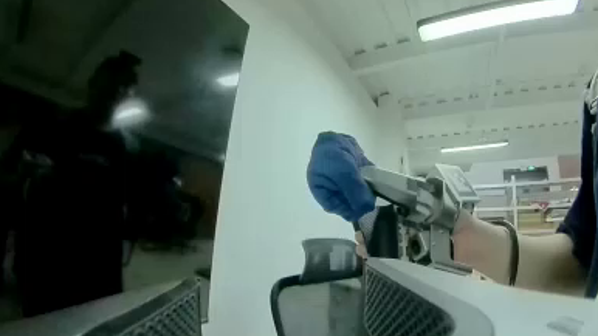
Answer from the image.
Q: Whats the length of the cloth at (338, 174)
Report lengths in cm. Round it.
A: 11
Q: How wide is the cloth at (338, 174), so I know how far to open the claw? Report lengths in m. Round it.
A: 0.07
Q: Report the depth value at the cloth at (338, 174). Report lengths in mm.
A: 266
